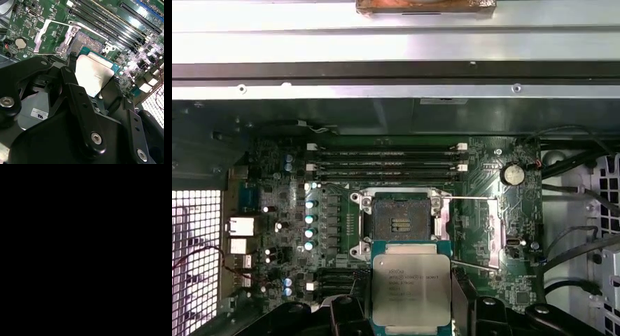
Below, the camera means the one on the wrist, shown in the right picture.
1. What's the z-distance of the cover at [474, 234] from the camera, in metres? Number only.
0.279
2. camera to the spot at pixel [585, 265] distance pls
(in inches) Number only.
11.3
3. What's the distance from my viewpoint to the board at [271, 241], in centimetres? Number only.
28.2
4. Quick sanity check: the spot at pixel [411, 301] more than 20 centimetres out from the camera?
nope
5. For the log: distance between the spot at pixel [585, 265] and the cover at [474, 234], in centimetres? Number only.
12.5
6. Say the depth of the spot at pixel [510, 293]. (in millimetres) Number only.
275
